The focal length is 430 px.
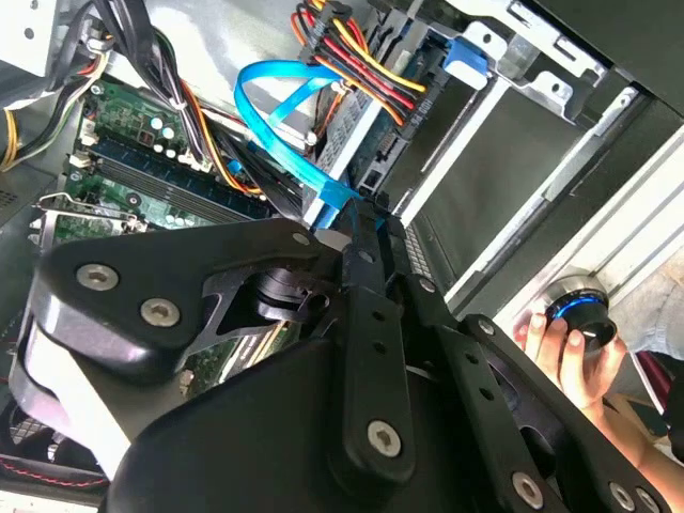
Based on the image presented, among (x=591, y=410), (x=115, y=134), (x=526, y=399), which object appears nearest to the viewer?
(x=526, y=399)

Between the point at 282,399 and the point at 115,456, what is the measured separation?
0.025 meters

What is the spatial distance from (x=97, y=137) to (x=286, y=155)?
0.208 m

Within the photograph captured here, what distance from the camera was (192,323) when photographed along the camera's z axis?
7.1 cm

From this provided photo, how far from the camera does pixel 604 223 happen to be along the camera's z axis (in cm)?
40.2

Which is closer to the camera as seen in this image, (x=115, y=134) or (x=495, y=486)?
(x=495, y=486)

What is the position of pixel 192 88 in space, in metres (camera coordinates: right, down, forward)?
(-0.108, -0.122, 0.309)

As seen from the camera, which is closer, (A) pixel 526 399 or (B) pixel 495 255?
(A) pixel 526 399

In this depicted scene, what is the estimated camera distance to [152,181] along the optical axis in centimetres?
30.3

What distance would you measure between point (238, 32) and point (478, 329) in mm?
269

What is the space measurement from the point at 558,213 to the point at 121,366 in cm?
17.7

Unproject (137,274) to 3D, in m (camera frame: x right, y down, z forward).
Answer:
(-0.036, 0.003, 0.074)

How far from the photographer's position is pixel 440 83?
168 millimetres

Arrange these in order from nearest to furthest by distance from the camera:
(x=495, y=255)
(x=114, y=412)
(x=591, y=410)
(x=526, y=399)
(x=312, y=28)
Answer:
1. (x=114, y=412)
2. (x=526, y=399)
3. (x=312, y=28)
4. (x=495, y=255)
5. (x=591, y=410)

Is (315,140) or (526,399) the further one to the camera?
(315,140)

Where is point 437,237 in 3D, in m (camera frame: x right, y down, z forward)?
(0.068, -0.012, 0.295)

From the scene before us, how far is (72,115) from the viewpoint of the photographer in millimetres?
304

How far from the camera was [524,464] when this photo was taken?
71 millimetres

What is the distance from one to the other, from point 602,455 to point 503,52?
140mm

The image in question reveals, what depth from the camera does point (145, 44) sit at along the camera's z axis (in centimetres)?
19.8

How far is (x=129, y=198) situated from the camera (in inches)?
13.23

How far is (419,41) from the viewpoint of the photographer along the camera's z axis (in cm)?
16.8
